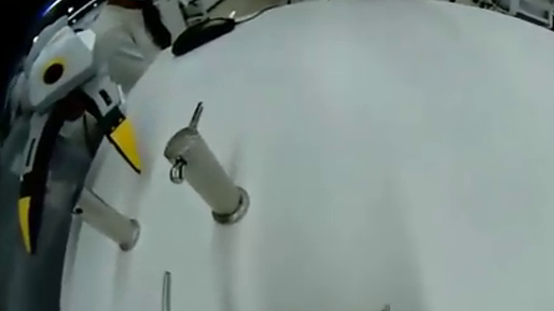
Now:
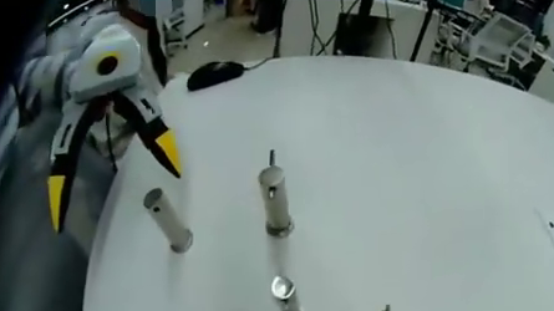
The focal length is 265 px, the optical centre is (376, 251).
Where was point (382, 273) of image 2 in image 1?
[383, 282]
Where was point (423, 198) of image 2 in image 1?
[460, 156]
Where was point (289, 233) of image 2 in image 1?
[242, 216]
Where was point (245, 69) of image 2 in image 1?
[237, 22]
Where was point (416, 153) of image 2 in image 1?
[449, 94]
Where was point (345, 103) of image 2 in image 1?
[353, 40]
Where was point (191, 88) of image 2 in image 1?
[177, 53]
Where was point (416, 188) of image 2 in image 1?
[448, 141]
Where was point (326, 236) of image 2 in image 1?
[299, 222]
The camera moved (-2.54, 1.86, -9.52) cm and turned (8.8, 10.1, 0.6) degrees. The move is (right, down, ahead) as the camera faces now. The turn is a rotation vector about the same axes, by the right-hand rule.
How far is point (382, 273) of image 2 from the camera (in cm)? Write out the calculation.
Same point in image 1: (383, 282)
Lens distortion: small
Without the rotation = (383, 282) rotated by (-8.8, -10.1, -0.6) degrees = (336, 325)
Parallax in y = 325 − 273 = 52 px
Pixels from centre = 325 − 251 = 74 px
Depth = (focal length × move down − pixels from centre × move ahead) ÷ parallax = (265 × 1.86 − 74 × (-9.52)) ÷ 52 = (492.9 − (-704.48)) ÷ 52 = 1197.38 ÷ 52 = 23.0 cm
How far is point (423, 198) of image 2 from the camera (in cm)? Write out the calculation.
Same point in image 1: (460, 156)
Lens distortion: too large to triangulate
Estimated depth ≈ 28.2 cm
